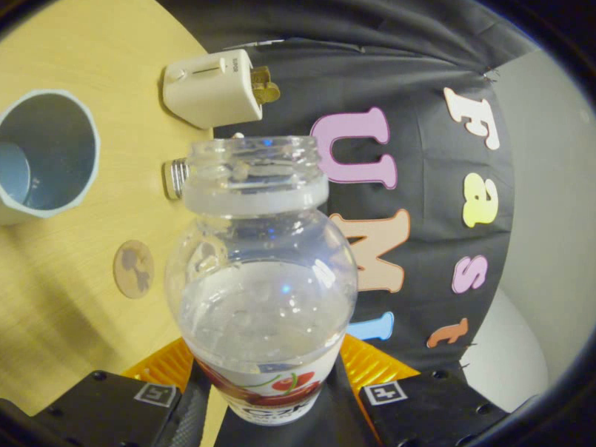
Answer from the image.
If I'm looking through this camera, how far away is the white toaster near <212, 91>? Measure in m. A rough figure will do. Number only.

0.33

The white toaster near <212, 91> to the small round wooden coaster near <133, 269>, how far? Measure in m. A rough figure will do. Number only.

0.33

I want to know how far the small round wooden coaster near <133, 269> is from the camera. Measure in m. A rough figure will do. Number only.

0.23

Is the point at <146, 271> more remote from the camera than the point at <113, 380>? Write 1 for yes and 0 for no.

1

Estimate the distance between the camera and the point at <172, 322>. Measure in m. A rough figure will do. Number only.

0.30

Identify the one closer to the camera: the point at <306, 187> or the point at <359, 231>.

point at <306, 187>

